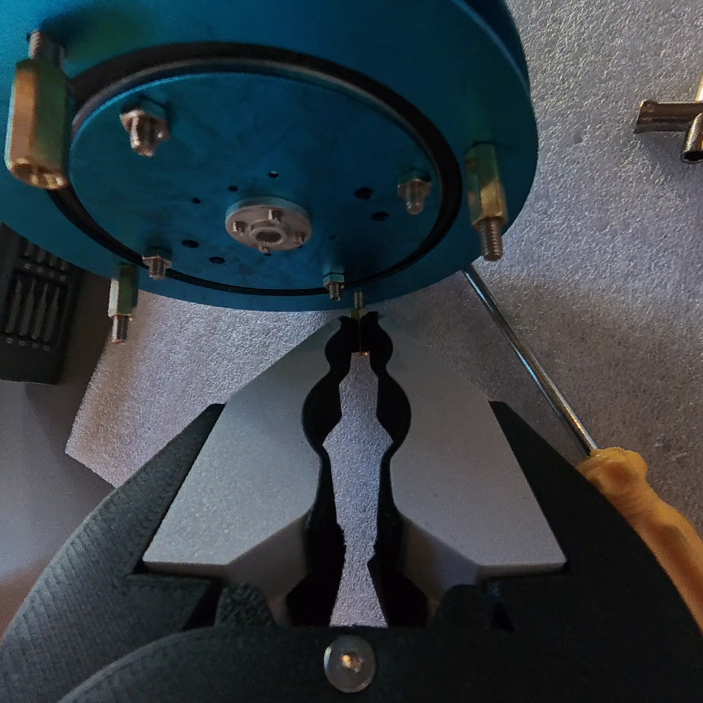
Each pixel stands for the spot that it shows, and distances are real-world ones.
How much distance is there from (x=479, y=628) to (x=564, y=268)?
0.11 m

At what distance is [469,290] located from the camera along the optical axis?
0.463ft

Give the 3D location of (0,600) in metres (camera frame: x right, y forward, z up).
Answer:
(-0.167, 0.211, -0.120)

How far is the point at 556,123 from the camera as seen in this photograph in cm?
13.9

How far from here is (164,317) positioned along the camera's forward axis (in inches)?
7.83

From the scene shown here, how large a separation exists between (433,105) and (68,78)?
0.06m

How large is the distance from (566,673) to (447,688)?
0.01m

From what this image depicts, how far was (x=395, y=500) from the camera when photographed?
73mm

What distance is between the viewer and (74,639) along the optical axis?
0.06 metres

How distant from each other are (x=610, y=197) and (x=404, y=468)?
0.11m

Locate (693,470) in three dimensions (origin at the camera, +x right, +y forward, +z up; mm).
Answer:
(87, 106, -30)

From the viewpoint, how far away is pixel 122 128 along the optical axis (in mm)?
76

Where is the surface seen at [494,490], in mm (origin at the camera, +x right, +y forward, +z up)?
(25, 75, -24)

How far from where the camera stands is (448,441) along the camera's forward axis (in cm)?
8.5

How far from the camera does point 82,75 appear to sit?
0.07 m

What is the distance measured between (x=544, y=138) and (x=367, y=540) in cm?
14.2

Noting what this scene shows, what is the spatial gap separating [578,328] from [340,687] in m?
0.11

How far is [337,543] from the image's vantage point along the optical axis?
0.466 feet
